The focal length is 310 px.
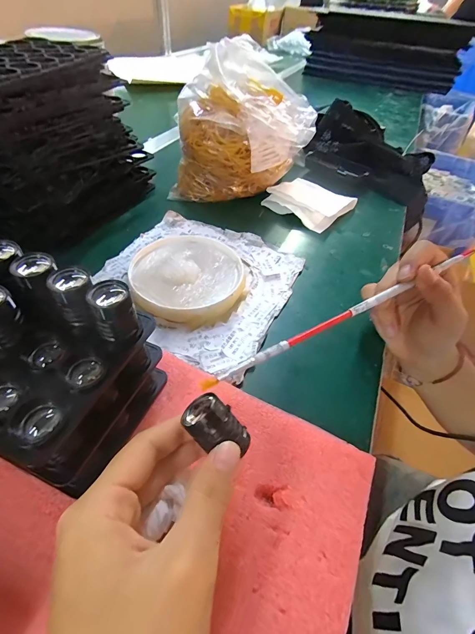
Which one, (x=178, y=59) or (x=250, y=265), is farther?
(x=178, y=59)

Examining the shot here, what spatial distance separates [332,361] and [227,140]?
0.31 meters

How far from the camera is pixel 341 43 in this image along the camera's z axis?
1.02 metres

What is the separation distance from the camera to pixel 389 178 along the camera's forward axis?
514mm

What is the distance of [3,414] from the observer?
0.502 feet

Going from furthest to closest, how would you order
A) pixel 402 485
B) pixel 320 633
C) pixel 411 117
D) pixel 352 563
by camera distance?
pixel 411 117
pixel 402 485
pixel 352 563
pixel 320 633

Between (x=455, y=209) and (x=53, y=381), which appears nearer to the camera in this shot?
(x=53, y=381)

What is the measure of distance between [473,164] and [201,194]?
5.182ft

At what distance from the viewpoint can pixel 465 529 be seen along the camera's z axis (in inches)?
10.27

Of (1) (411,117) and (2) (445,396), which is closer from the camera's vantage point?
(2) (445,396)

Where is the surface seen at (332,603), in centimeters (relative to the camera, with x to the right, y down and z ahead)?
(5.1, 15.5, 16.8)

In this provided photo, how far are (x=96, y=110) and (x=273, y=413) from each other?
37.3 centimetres

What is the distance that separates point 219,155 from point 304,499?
15.58 inches

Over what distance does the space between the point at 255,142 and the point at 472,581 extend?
0.48 m

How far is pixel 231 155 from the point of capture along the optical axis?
417 millimetres

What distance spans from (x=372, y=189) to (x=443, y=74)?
2.874ft

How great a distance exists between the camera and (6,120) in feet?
0.90

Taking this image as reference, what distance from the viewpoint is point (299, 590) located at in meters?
0.17

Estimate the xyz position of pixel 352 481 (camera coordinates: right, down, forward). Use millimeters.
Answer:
(78, 111, 210)

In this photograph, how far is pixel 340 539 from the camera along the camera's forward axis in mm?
188

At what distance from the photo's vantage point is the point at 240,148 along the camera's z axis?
409 mm

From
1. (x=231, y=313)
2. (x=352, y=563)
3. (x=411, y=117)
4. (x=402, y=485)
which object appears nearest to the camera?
(x=352, y=563)

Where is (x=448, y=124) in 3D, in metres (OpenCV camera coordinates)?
(1.274, -1.163, 1.871)
